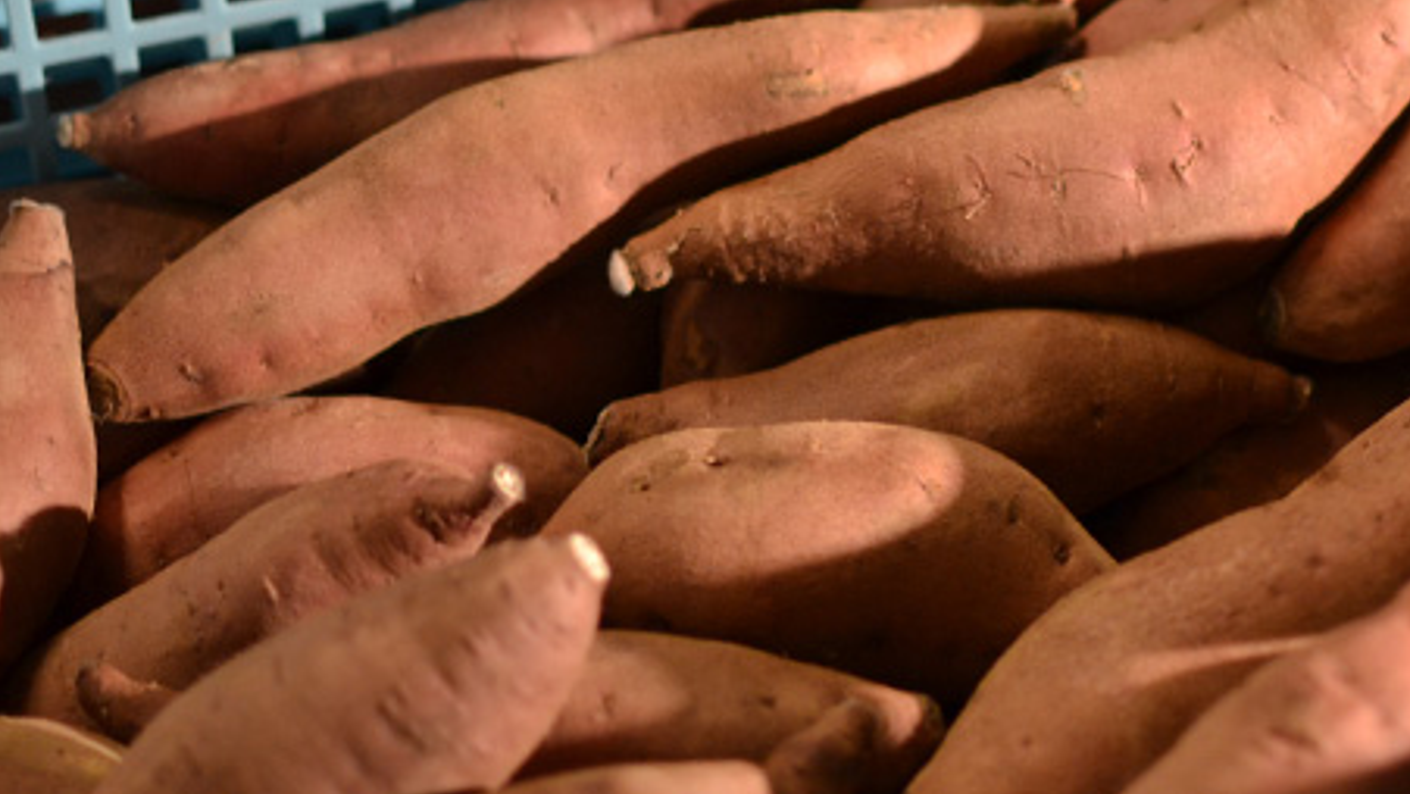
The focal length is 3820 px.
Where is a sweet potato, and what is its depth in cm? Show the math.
Pixel: (520, 189)
Edge pixels: (89, 367), (1064, 10)
Size in pixels = √((1064 - 89)² + (367 - 10)²) = 1038 px
Actual size ≈ 21.0 cm
Depth = focal length × actual size / size in pixels = 3820 × 21.0 / 1038 = 77.3 cm
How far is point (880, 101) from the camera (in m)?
0.792
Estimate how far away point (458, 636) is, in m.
0.625
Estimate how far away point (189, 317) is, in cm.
76.0
